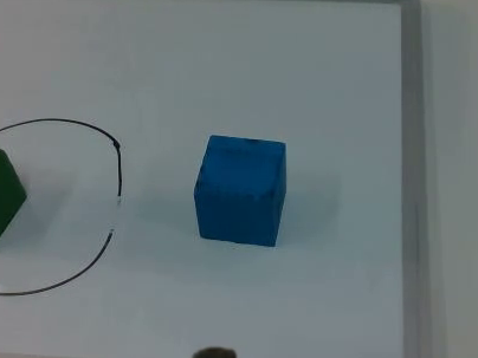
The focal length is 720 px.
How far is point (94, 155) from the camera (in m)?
0.525
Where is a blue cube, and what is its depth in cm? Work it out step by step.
Pixel: (240, 187)
Endpoints: (234, 241), (245, 139)
Size in pixels = √((245 - 234)² + (241 - 139)²) = 103 px
Real size ≈ 6.6 cm
Depth = focal length × real size / size in pixels = 720 × 6.6 / 103 = 46.1 cm
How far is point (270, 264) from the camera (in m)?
0.455
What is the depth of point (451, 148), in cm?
52.1
